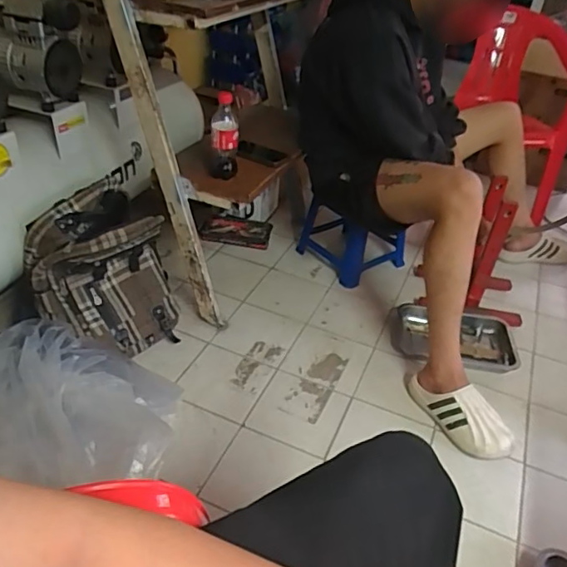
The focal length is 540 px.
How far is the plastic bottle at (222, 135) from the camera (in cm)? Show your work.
Opposite edges: (224, 90), (224, 180)
Real size ≈ 20.4 cm
Apparent size = 180 − 90 = 90 px
Distance = focal length × real size / apparent size = 540 × 20.4 / 90 = 122.4 cm
